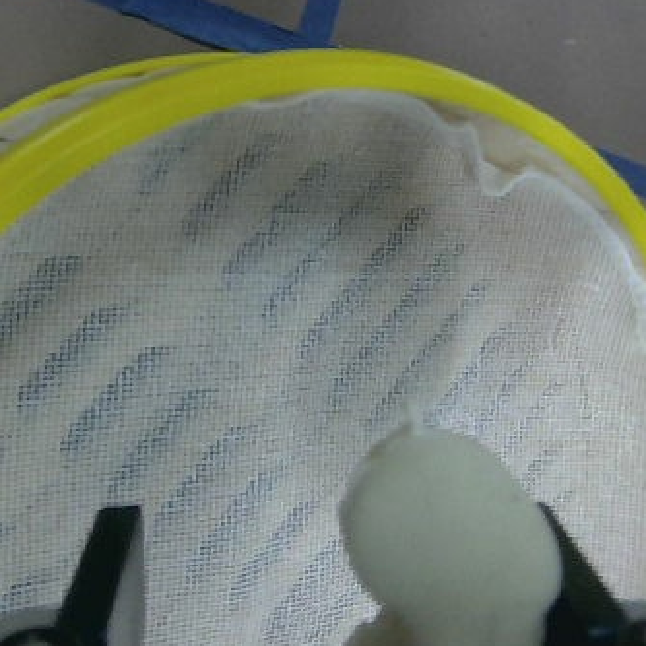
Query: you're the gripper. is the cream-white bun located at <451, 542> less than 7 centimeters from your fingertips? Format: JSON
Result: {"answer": true}
